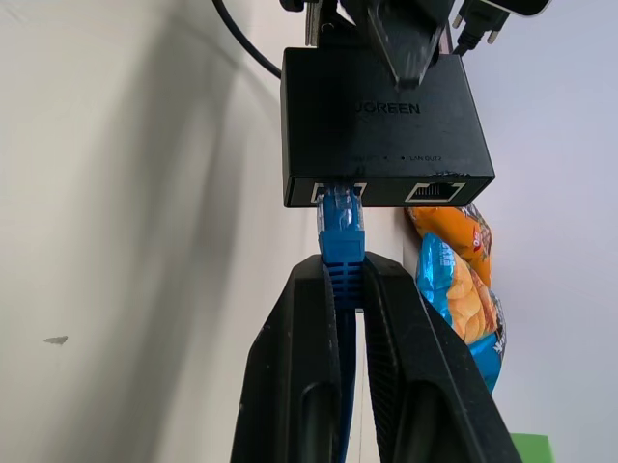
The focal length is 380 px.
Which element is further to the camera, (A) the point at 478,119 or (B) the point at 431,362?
(A) the point at 478,119

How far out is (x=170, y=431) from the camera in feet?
0.424

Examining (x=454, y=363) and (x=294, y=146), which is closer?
(x=454, y=363)

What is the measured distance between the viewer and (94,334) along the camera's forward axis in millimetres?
115

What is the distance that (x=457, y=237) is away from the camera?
48.0cm

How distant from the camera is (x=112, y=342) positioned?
0.119 m

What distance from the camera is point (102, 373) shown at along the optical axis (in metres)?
0.114

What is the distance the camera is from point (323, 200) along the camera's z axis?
10.0cm

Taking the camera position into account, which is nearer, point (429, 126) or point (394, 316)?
point (394, 316)

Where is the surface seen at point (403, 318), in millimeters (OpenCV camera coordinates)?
(18, 16, 68)

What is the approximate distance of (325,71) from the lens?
0.109 meters

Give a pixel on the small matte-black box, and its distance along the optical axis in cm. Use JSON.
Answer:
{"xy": [381, 120], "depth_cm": 10.4}

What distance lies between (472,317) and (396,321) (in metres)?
0.389

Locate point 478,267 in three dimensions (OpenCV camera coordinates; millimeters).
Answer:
(229, 49, 502)

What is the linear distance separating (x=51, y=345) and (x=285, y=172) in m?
0.080

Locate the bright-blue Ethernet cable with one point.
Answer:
(342,232)

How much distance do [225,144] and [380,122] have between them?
0.394 ft

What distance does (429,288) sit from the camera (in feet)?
1.345

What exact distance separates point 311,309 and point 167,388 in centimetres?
8.9
